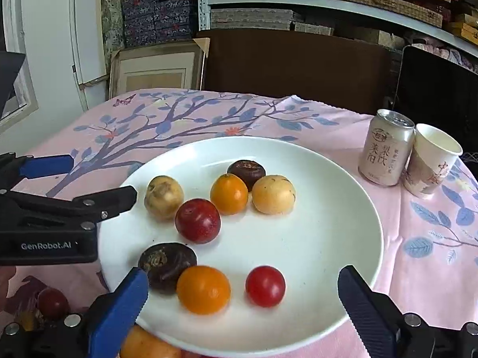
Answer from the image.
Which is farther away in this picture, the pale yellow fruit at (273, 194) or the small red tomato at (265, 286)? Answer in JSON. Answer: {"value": "pale yellow fruit"}
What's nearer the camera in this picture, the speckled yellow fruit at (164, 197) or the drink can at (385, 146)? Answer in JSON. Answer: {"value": "speckled yellow fruit"}
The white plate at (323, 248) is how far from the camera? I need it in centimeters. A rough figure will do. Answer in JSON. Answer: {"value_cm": 22}
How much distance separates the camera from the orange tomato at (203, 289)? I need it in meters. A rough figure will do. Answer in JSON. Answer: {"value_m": 0.15}
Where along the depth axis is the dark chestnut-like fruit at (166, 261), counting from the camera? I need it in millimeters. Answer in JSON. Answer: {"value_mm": 178}
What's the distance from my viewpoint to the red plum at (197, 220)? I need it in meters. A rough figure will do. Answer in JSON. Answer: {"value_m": 0.20}
